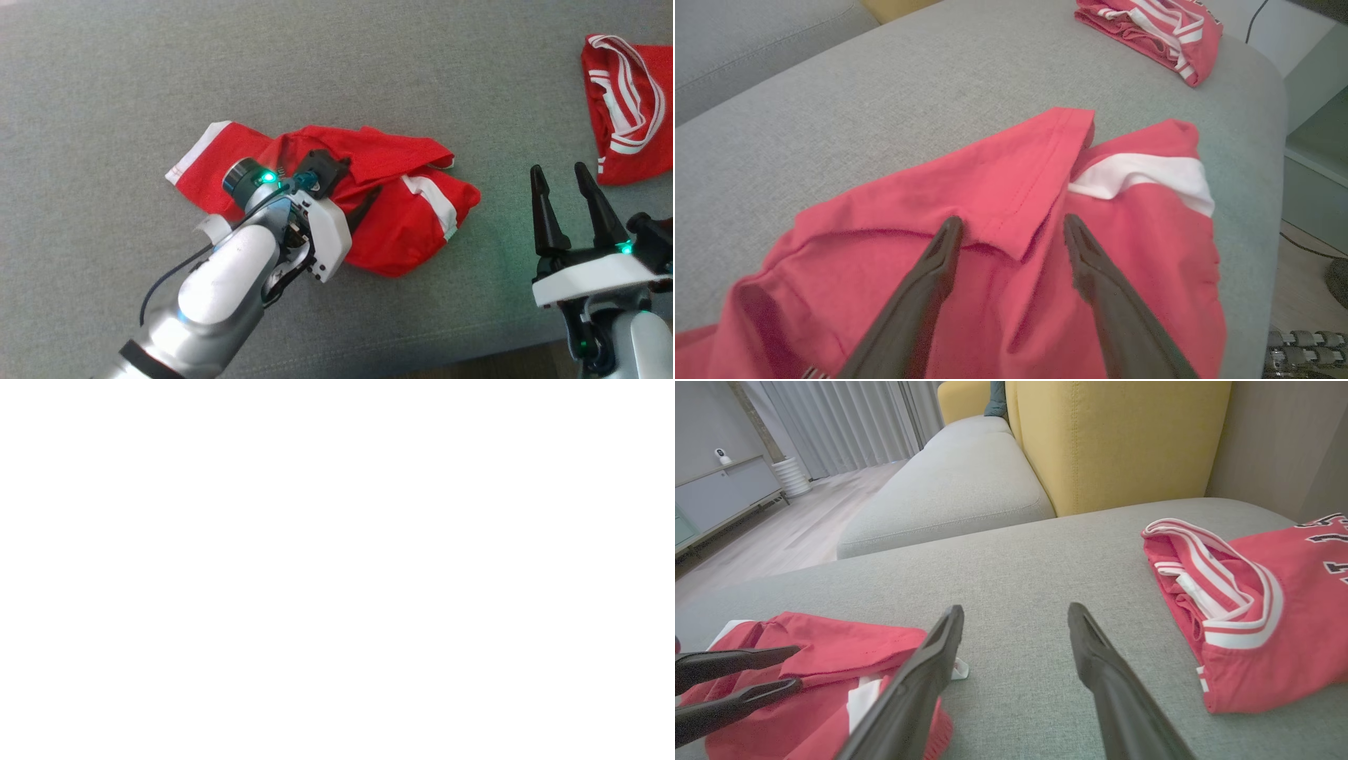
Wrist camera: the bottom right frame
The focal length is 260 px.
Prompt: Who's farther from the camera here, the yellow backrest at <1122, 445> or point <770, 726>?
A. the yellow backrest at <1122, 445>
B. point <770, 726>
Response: A. the yellow backrest at <1122, 445>

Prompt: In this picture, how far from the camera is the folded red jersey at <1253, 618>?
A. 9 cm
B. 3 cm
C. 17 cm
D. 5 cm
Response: C. 17 cm

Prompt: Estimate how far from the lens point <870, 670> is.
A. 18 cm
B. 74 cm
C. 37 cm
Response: A. 18 cm

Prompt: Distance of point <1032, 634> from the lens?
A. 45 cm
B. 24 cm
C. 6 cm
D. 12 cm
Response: B. 24 cm

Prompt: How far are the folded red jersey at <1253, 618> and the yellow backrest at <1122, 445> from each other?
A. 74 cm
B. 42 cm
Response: B. 42 cm

